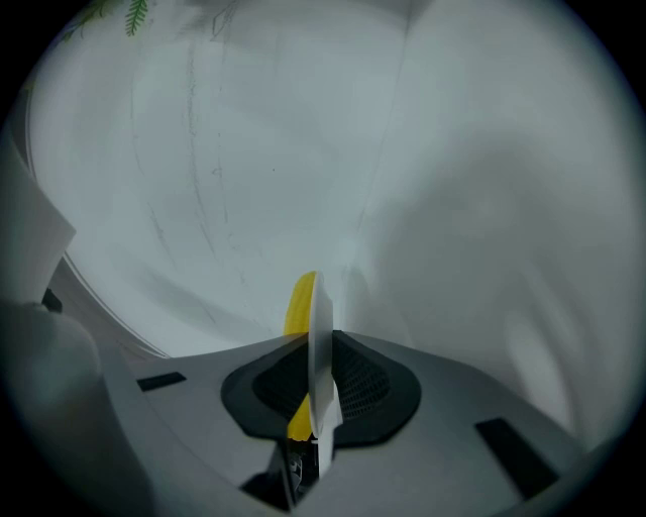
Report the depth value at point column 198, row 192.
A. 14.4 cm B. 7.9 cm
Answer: A
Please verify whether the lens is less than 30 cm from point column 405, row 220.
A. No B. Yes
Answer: B
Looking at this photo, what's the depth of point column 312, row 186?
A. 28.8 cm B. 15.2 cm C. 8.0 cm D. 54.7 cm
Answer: B
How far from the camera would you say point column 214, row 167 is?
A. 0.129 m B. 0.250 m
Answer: A
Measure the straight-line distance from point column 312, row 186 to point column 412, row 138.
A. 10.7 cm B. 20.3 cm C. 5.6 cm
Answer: A
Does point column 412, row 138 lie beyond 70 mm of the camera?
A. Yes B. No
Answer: A
